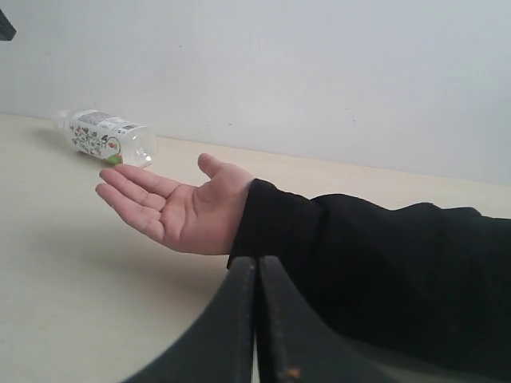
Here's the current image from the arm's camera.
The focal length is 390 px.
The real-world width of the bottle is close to 7 centimetres.
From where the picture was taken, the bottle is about 57 centimetres away.
